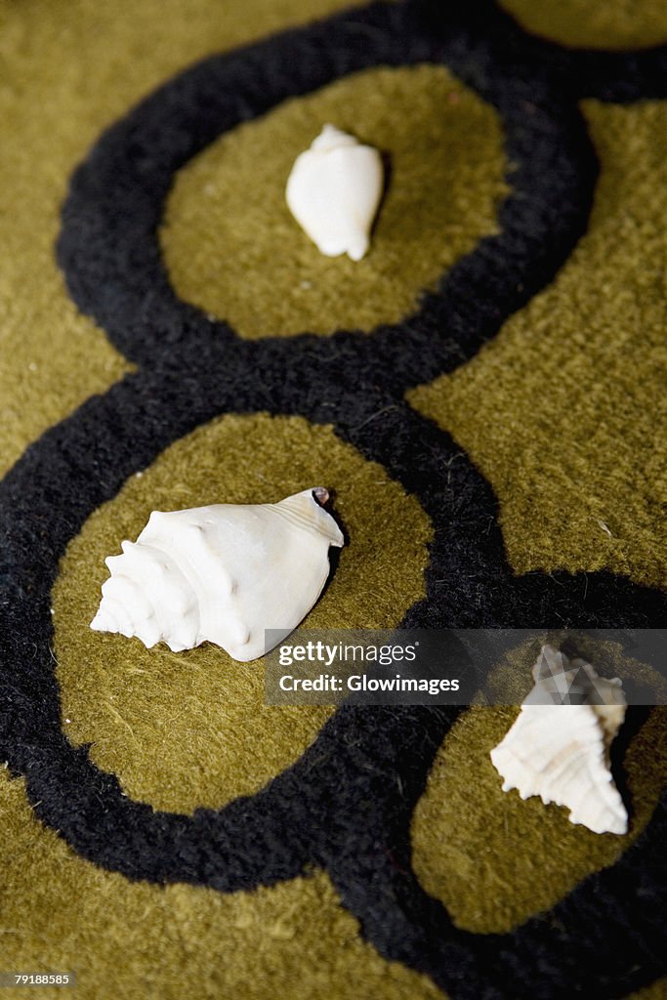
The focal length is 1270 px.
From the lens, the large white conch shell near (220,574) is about 0.477 metres away.
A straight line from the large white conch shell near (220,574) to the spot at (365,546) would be 0.068 metres long.
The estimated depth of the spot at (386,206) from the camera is 0.570 metres.
